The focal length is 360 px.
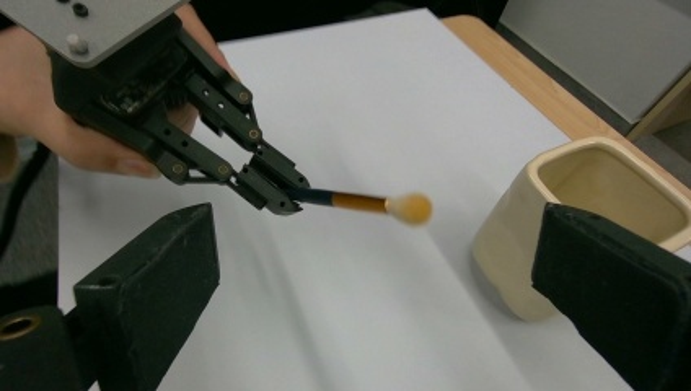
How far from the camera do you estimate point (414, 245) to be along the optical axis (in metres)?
0.298

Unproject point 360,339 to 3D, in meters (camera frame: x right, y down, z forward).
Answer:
(0.011, 0.102, 0.250)

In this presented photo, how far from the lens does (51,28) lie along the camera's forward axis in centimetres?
12.8

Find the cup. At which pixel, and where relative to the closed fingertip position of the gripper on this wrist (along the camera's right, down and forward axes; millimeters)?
[522, 245], offset (106, 26, 116)

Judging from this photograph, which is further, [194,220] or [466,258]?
[466,258]

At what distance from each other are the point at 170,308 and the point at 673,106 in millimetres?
1668

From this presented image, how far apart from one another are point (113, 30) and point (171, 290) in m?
0.125

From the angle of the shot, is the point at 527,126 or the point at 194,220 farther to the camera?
the point at 527,126

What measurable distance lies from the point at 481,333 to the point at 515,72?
0.388m

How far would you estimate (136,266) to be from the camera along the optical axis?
0.063 metres

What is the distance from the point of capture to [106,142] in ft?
0.574

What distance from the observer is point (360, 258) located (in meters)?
0.289

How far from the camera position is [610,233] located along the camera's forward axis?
0.246 feet

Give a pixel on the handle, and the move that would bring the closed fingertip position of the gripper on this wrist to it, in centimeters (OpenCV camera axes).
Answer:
(321, 196), offset (-2.1, -0.6, 7.4)

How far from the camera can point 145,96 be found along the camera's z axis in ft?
0.561

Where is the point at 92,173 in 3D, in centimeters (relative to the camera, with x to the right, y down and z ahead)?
(-23.0, -2.0, 32.0)

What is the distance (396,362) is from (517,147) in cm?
26.0

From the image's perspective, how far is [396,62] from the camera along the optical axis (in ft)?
1.491

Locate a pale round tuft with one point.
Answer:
(409, 207)

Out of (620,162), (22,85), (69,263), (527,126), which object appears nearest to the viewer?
(22,85)
